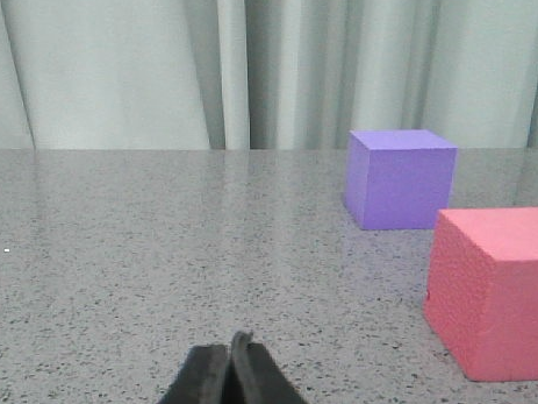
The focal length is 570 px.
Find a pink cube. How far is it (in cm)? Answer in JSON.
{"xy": [510, 304], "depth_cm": 23.6}
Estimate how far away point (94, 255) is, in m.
0.379
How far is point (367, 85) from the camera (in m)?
0.625
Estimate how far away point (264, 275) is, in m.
0.349
